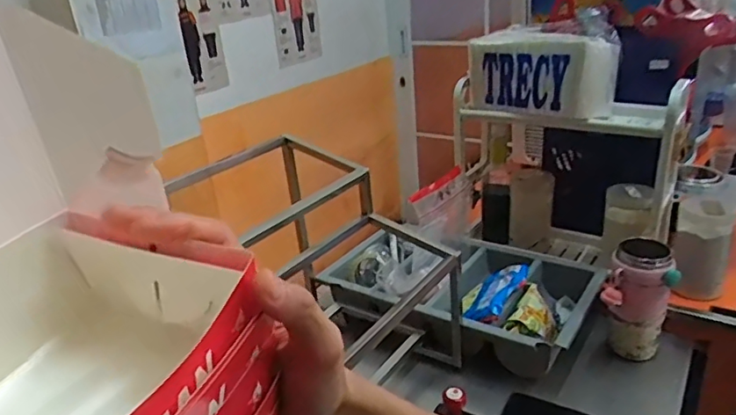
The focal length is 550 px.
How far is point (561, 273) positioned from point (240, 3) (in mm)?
1509

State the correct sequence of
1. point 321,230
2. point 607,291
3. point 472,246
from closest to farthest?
point 607,291
point 321,230
point 472,246

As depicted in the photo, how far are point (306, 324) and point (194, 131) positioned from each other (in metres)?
1.585

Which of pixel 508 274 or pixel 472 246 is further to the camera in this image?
pixel 472 246

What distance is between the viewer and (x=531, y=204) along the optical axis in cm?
120.5

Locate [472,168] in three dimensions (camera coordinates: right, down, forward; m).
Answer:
(0.244, -0.091, 1.286)

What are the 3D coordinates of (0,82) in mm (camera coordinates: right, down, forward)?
(-160, -54, 241)

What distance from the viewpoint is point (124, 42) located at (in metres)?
1.480

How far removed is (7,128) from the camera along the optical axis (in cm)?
24.7

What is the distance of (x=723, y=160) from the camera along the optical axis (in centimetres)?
138.1

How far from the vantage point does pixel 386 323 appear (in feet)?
3.312

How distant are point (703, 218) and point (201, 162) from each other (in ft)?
4.532

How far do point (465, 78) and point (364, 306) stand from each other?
498 mm

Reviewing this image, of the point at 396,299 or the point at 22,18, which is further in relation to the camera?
the point at 396,299

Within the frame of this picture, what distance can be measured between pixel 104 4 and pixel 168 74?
0.265 m

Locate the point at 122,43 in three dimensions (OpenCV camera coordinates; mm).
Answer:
(-655, -437, 1476)

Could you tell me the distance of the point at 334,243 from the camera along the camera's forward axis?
3.415 feet

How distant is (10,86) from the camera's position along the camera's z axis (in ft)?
0.802

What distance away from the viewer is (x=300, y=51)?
2253 millimetres

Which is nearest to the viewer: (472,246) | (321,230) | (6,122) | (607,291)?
(6,122)

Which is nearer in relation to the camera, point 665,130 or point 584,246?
point 665,130

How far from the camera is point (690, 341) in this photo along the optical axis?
3.283ft

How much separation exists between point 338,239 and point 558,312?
45.2 centimetres
